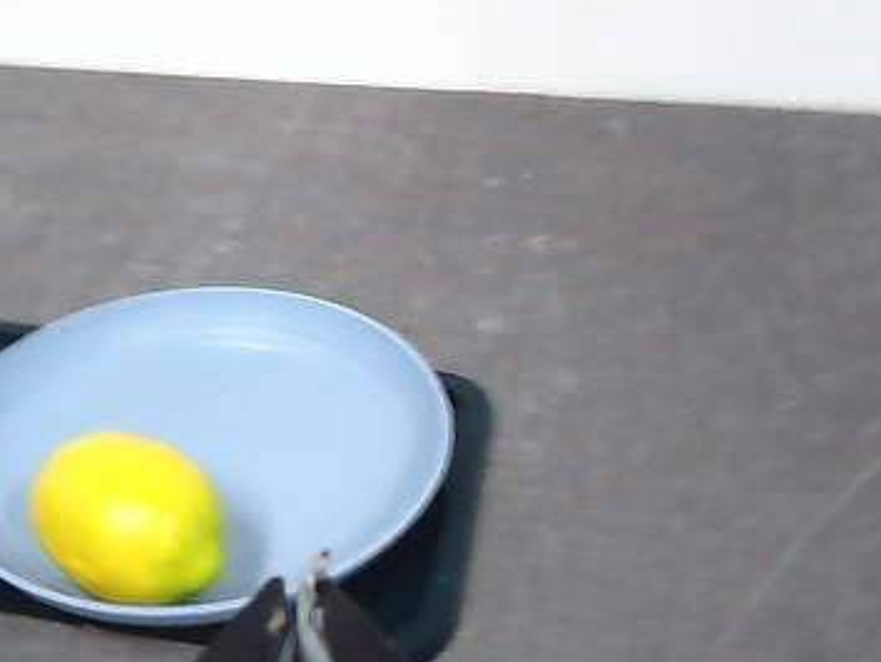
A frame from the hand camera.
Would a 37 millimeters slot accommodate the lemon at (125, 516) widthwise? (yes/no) No.
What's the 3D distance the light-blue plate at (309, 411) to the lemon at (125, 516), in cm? I'd say 13.1 centimeters.
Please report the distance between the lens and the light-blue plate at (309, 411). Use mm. The depth is 478 millimeters.
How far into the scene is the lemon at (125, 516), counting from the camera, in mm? 367 millimeters.
